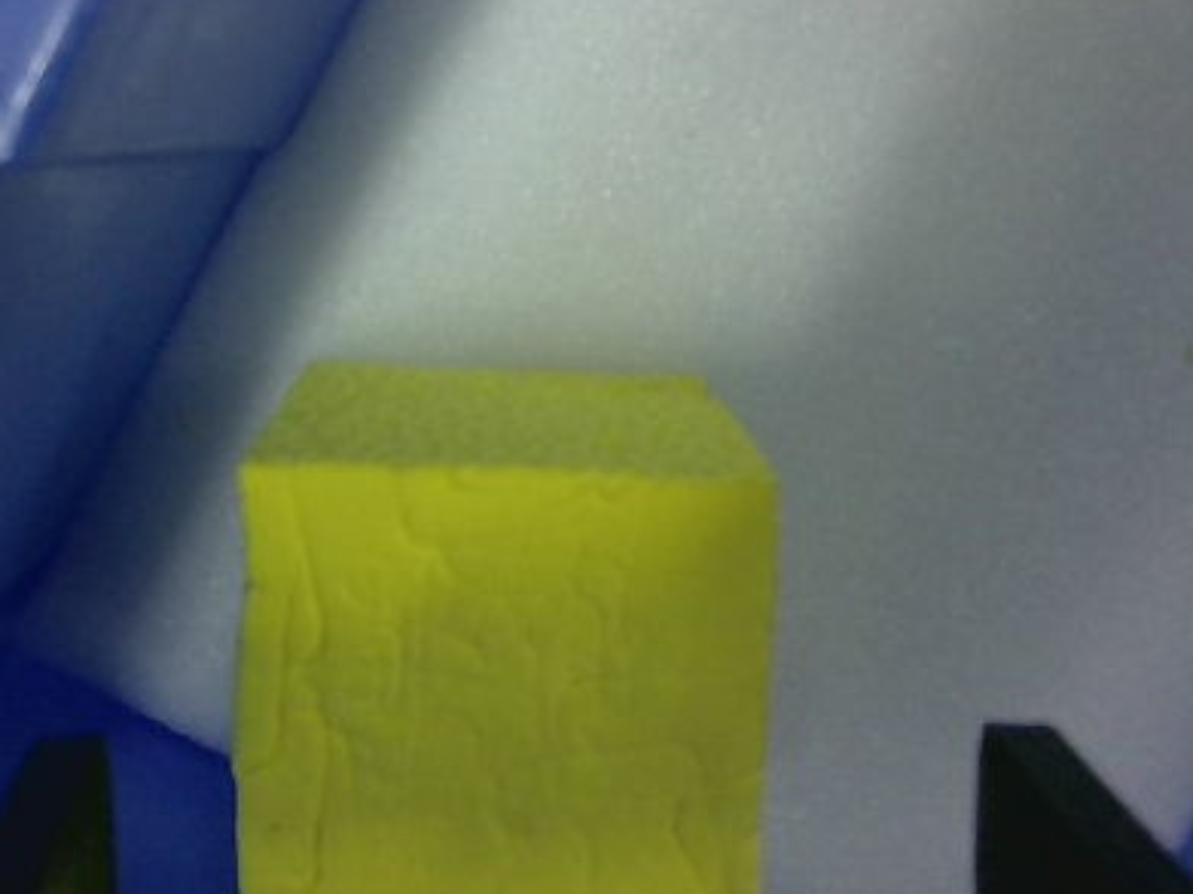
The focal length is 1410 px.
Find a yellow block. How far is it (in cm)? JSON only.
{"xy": [508, 694], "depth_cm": 15.4}
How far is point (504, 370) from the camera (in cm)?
21.3
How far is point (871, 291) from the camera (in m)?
0.208
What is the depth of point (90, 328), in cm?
16.7
